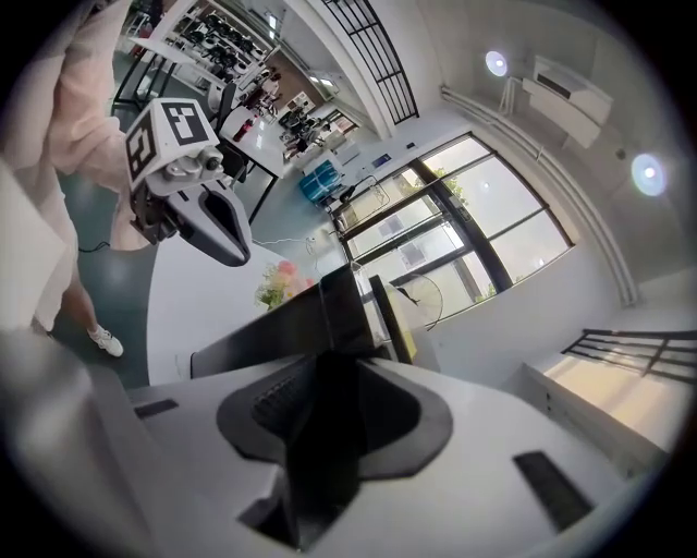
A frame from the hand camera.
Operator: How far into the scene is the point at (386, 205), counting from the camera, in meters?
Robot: Roughly 3.554 meters from the viewpoint.
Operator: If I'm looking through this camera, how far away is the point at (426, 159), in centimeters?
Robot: It's roughly 320.5 centimeters from the lens.
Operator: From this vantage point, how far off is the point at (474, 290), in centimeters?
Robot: Around 246.6 centimeters.
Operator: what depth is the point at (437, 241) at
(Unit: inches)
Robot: Roughly 115.3 inches.
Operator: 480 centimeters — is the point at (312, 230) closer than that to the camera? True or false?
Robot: True.
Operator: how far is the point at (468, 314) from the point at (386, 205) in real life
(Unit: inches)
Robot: Looks like 110.9 inches.
